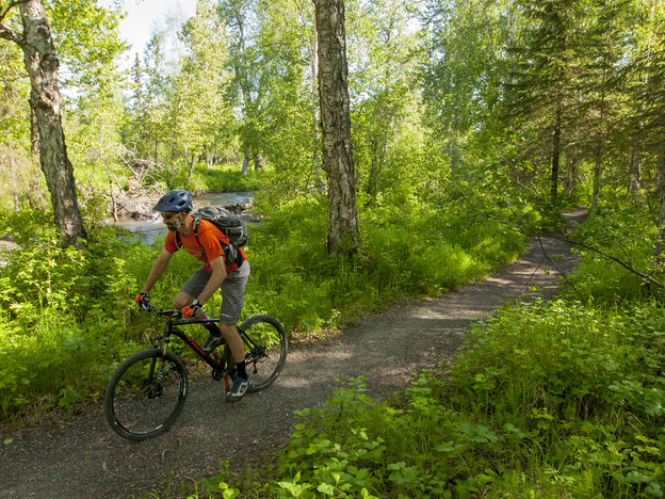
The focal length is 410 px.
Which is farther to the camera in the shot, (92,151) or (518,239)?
(92,151)

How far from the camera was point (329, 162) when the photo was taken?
8.43 m

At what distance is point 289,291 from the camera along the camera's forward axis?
24.4ft

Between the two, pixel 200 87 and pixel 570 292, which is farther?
pixel 200 87

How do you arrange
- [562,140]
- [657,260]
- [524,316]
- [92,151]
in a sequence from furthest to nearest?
1. [562,140]
2. [92,151]
3. [657,260]
4. [524,316]

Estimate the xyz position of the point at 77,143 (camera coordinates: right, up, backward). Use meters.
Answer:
(-9.25, 3.83, -14.34)

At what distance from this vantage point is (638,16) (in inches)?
711

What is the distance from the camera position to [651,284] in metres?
6.65

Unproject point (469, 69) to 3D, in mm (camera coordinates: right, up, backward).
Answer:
(8619, 11382, -26636)

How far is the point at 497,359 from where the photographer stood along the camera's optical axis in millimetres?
4979

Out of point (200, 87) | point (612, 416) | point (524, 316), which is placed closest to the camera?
point (612, 416)

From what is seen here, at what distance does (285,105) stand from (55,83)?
807 cm

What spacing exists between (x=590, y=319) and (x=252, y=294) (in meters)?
5.04

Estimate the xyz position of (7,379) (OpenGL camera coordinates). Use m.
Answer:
(-3.58, -1.43, -4.28)

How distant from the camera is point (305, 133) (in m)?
13.9

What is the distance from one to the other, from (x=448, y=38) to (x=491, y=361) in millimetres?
28594

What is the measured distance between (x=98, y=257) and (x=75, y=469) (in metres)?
4.65

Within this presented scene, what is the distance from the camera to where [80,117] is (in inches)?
779

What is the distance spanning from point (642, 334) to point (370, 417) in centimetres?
355

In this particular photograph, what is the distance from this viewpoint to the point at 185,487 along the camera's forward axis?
11.4ft

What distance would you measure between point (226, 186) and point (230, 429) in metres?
33.7

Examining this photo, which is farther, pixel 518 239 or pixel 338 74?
pixel 518 239

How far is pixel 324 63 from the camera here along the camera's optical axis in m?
8.17
